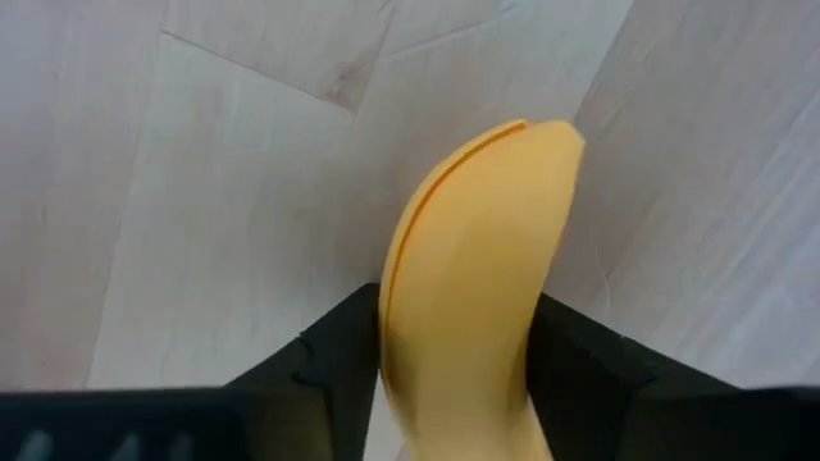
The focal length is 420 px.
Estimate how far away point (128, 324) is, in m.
0.107
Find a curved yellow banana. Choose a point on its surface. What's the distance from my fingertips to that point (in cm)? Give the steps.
Where the fingertips would meet: at (451, 307), depth ≈ 11.0 cm
Curved yellow banana: at (482, 222), depth ≈ 7.0 cm
Forward = object depth - fingertip depth = 7.0 - 11.0 = -4.0 cm
Right of the fingertips ≈ 0.2 cm
Down from the fingertips ≈ -2.1 cm
Total distance = sqrt(forward^2 + right^2 + down^2) = sqrt((-4.0)^2 + 0.2^2 + (-2.1)^2) = 4.5 cm
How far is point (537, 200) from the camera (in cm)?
7.2
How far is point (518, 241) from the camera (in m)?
0.071
